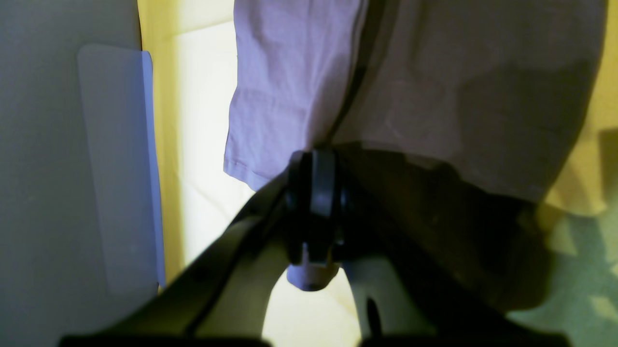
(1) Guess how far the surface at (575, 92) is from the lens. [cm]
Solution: approx. 9.9 centimetres
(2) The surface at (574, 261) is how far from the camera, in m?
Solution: approx. 0.110 metres
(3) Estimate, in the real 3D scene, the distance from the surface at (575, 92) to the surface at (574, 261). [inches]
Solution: approx. 2.8 inches
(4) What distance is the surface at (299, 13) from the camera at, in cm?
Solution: approx. 19.4 centimetres
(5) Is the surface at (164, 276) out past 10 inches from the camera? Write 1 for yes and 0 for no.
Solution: 1
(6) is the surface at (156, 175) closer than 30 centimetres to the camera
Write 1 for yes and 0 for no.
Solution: 0
